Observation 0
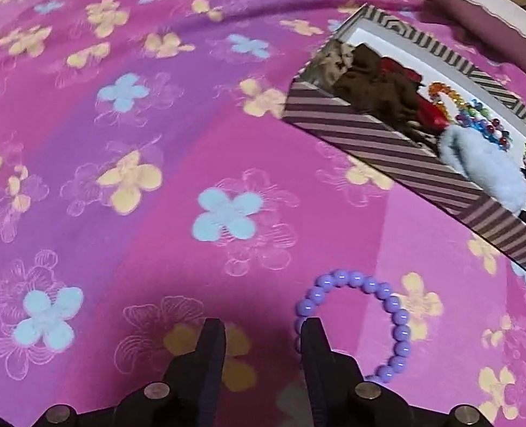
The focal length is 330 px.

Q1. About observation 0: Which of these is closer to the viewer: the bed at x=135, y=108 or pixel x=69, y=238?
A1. pixel x=69, y=238

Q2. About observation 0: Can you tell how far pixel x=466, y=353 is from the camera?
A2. 16.5 centimeters

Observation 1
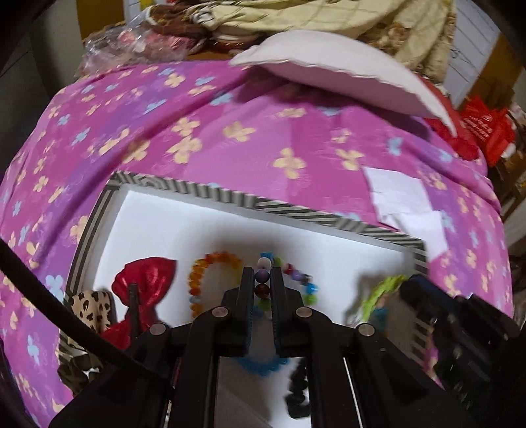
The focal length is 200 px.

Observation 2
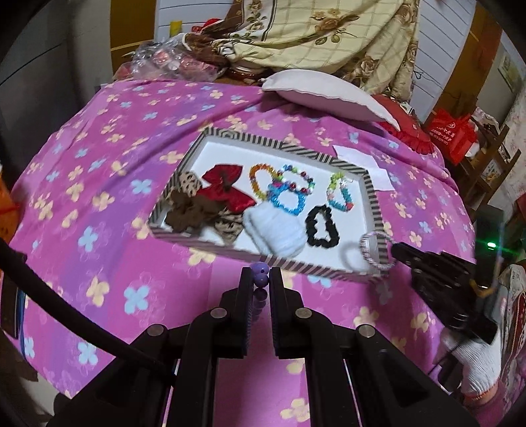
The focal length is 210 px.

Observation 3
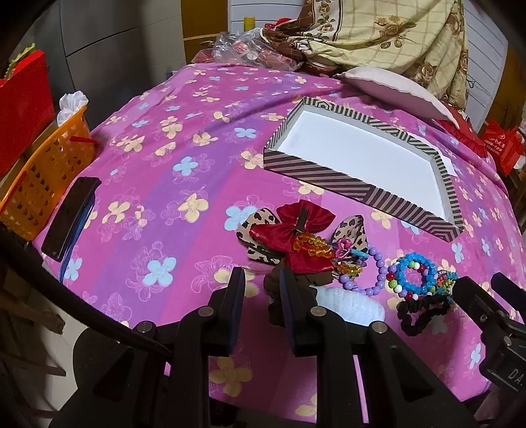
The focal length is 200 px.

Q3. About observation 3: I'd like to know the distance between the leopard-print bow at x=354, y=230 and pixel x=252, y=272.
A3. 11.4 centimeters

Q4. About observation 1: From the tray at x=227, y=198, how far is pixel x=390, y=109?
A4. 35.6 centimeters

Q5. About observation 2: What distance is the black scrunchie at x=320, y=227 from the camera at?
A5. 30.9 centimeters

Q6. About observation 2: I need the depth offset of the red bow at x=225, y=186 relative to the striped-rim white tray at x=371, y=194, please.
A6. -5.6 centimeters

